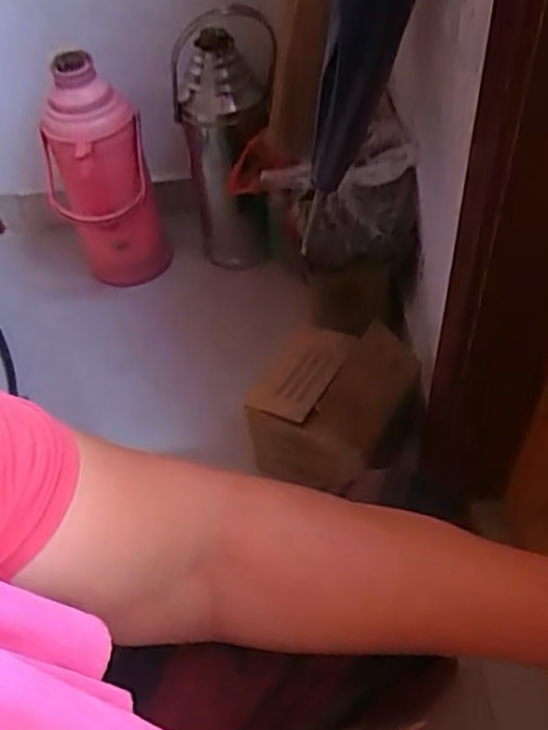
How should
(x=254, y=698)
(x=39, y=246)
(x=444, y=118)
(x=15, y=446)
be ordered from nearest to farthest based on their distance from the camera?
(x=15, y=446) → (x=254, y=698) → (x=444, y=118) → (x=39, y=246)

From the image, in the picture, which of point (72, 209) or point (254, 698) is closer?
point (254, 698)

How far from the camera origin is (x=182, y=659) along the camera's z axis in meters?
0.393

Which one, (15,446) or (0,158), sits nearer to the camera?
(15,446)

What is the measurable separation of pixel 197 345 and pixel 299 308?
8.37 inches

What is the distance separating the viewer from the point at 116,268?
1307 mm

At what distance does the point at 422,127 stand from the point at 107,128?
1.650 feet

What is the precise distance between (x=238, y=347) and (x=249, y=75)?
1.456 feet

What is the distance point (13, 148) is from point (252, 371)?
0.592 metres

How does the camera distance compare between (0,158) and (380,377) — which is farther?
(0,158)

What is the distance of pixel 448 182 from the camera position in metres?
0.950

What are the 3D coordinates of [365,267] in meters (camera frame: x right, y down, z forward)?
(0.137, -0.140, 1.056)

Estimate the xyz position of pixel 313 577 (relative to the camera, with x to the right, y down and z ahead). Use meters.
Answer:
(0.021, 0.113, 0.352)

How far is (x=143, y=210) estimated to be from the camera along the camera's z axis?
1.261 metres

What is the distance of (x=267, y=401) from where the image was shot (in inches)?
36.33

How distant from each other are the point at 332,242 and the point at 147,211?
14.77 inches

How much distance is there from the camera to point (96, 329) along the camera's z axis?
1431 millimetres

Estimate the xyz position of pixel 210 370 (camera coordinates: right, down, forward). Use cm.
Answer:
(-12.0, 1.4, 132.0)

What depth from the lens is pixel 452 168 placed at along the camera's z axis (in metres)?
0.929

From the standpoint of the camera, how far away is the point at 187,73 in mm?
1142

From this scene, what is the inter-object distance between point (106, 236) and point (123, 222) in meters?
0.041

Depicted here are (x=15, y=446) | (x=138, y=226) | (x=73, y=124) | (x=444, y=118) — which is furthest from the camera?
(x=138, y=226)

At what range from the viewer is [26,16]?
1.201 meters
